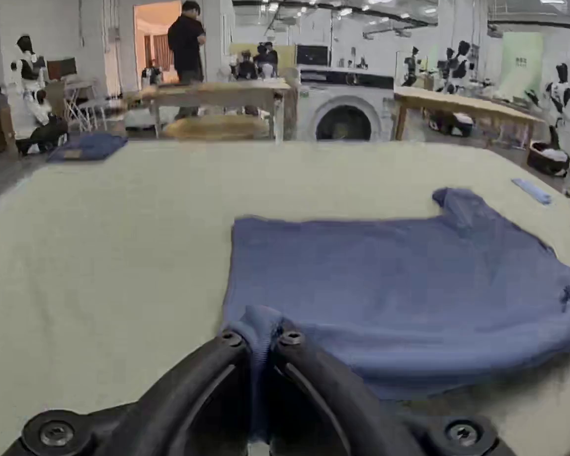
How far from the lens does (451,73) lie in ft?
11.769

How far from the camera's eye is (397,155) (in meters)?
0.962

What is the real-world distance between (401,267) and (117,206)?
57.0 cm

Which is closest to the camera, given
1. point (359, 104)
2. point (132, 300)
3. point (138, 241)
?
point (132, 300)

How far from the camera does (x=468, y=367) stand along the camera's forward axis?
25.5 centimetres

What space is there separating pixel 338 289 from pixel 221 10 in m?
6.655

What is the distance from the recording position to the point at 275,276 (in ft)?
1.309

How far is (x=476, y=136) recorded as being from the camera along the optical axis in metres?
3.965

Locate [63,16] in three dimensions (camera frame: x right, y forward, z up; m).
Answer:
(-4.215, 3.168, 4.024)

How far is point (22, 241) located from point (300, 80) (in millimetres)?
1415

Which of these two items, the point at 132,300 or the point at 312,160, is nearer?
the point at 132,300

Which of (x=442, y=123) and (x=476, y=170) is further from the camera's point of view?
(x=442, y=123)

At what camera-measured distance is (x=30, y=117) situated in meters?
2.327

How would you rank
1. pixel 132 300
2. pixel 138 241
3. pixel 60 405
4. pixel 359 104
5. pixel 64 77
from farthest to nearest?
pixel 64 77
pixel 359 104
pixel 138 241
pixel 132 300
pixel 60 405

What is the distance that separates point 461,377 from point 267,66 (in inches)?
118.83

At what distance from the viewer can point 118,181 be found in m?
0.651

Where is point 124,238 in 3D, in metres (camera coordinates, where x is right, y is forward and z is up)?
(-0.286, 0.451, -0.025)

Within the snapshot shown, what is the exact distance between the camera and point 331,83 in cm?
138.7

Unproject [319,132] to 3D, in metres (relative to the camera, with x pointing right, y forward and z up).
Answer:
(0.210, 1.564, 0.548)

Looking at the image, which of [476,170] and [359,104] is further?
[359,104]

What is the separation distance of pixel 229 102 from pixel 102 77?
492.7 cm

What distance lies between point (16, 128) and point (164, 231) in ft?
15.970

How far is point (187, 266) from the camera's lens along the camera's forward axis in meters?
0.415
